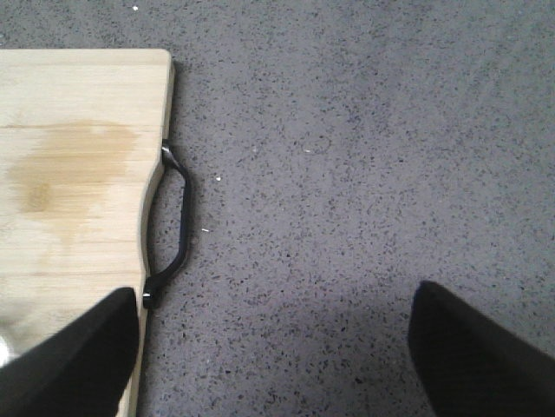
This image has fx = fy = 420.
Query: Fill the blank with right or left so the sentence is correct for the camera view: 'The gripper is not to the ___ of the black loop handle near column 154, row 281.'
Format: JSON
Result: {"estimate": "left"}
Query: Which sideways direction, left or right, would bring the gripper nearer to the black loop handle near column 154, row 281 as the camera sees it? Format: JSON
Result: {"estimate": "left"}
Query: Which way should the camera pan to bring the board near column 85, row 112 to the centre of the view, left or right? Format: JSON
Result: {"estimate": "left"}
